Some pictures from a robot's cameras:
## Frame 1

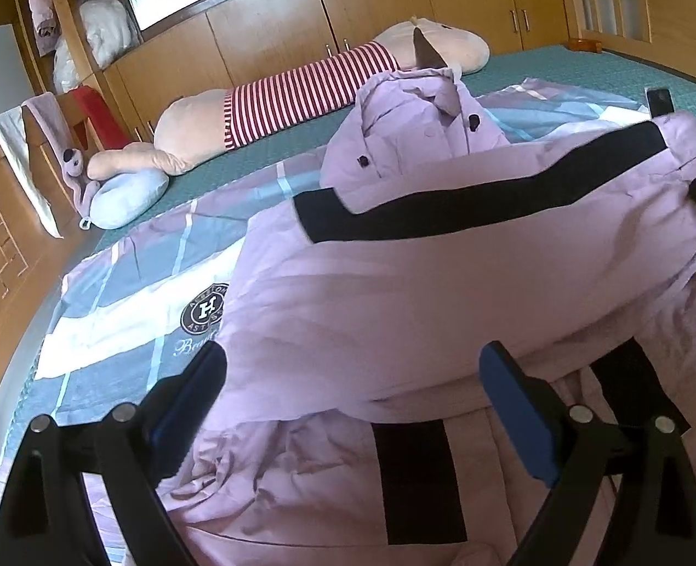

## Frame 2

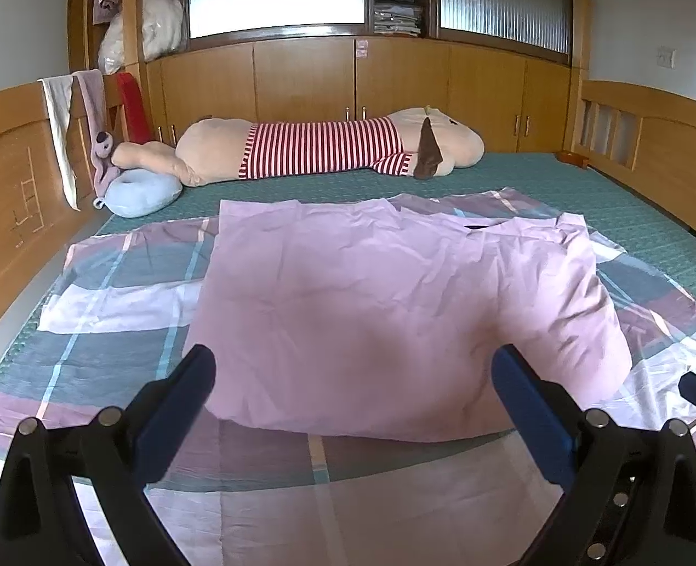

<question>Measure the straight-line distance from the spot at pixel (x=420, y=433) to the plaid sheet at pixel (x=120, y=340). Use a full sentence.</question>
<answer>The 3D distance between the spot at pixel (x=420, y=433) and the plaid sheet at pixel (x=120, y=340) comes to 0.444 m.</answer>
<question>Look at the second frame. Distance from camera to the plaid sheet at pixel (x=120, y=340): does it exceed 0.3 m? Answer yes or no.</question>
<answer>yes</answer>
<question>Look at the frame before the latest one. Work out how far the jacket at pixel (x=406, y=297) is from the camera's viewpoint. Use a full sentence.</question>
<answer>From the look of it, the jacket at pixel (x=406, y=297) is 0.199 m from the camera.</answer>
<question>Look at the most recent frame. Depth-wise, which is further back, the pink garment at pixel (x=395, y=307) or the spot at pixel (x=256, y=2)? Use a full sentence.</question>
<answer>Comparing how far the pink garment at pixel (x=395, y=307) and the spot at pixel (x=256, y=2) are from the camera, the farther is the spot at pixel (x=256, y=2).</answer>
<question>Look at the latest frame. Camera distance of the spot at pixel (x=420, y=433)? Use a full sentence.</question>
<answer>The range from the camera to the spot at pixel (x=420, y=433) is 0.311 m.</answer>
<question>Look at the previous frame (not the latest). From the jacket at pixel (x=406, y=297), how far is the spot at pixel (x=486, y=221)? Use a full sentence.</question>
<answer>The distance of the jacket at pixel (x=406, y=297) from the spot at pixel (x=486, y=221) is about 0.082 m.</answer>
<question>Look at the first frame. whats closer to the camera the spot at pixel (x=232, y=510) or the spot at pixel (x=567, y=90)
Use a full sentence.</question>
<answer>Of the two, the spot at pixel (x=232, y=510) and the spot at pixel (x=567, y=90), the one nearest the camera is the spot at pixel (x=232, y=510).</answer>
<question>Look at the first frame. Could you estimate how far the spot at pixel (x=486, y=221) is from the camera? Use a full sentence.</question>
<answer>The distance between the lens and the spot at pixel (x=486, y=221) is 0.218 m.</answer>
